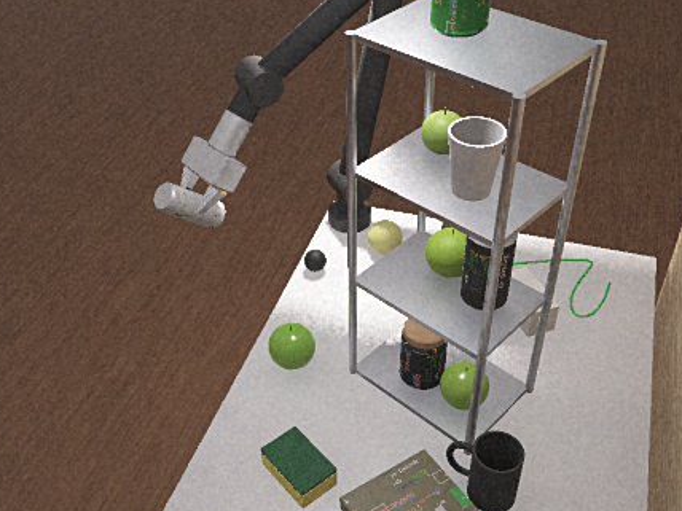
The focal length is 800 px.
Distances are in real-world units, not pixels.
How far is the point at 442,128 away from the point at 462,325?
27.2 centimetres

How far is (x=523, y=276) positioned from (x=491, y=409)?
273mm

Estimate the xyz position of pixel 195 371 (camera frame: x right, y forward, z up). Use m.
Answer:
(-0.465, 2.523, -0.371)

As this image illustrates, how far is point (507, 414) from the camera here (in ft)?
4.071

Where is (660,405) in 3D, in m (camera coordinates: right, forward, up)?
(0.526, 1.338, -0.247)

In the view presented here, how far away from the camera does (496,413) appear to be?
1.232m

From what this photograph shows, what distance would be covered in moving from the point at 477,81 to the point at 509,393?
1.950 ft

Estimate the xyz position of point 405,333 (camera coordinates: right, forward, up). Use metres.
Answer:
(0.098, 1.214, -0.118)

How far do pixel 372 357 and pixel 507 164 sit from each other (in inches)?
21.74

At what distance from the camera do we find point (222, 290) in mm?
2813

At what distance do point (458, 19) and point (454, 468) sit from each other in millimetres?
615

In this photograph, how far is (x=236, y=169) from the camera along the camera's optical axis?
1.375m

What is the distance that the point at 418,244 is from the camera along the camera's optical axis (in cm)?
123.9

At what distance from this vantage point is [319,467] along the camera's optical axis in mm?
1126

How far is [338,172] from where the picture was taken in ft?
5.033

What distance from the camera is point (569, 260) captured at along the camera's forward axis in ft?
4.960

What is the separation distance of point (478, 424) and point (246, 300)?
1652 millimetres

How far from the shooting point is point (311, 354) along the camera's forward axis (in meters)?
1.289
